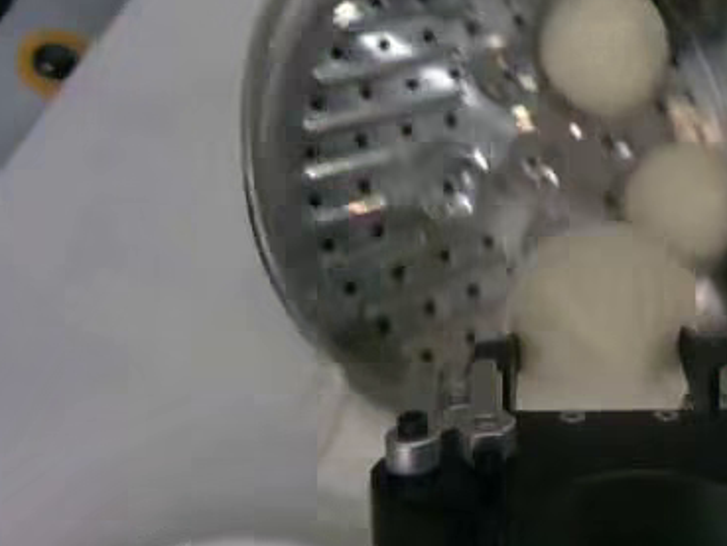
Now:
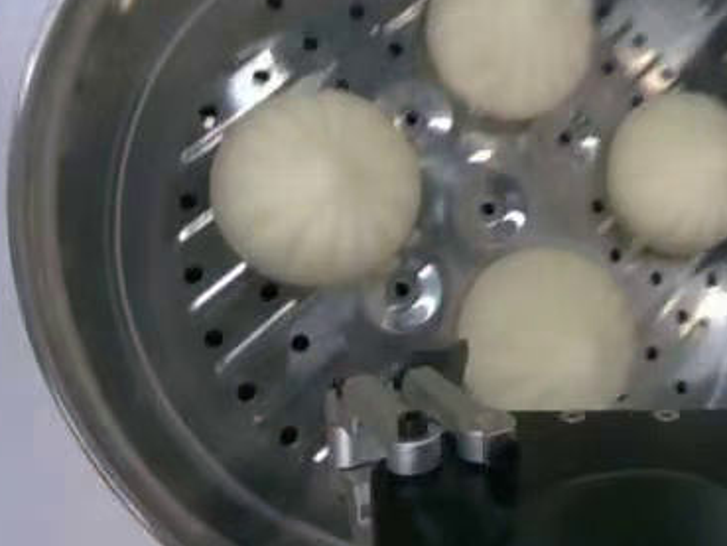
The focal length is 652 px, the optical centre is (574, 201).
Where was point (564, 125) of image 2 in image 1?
[610, 132]
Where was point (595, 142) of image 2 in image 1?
[629, 155]
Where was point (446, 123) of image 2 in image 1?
[532, 86]
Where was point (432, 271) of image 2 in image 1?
[473, 183]
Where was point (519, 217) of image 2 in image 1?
[553, 178]
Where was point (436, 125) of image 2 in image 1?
[525, 84]
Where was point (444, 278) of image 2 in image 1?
[479, 196]
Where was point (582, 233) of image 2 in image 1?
[589, 213]
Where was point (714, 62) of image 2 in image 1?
out of view
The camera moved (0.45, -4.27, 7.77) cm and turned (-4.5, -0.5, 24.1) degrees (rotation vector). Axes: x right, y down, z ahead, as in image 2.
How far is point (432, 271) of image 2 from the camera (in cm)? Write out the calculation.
Match in image 1: (473, 183)
Lens distortion: small
With the camera's turn undone = (473, 183) rotated by (4.5, 0.5, -24.1) degrees = (469, 175)
Parallax in y = 175 - 271 = -96 px
Pixels from centre = 175 - 201 = -26 px
Depth = (focal length * move down - pixels from centre * move ahead) / parallax = (652 * (-4.27) - (-26) * 7.77) / (-96) = (-2784.04 - (-202.02)) / (-96) = -2582.02 / (-96) = 26.9 cm
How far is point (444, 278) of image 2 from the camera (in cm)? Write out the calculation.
Match in image 1: (479, 196)
Lens distortion: small
With the camera's turn undone = (479, 196) rotated by (4.5, 0.5, -24.1) degrees = (480, 184)
Parallax in y = 184 - 278 = -94 px
Pixels from centre = 184 - 201 = -17 px
Depth = (focal length * move down - pixels from centre * move ahead) / parallax = (652 * (-4.27) - (-17) * 7.77) / (-94) = (-2784.04 - (-132.09)) / (-94) = -2651.95 / (-94) = 28.2 cm
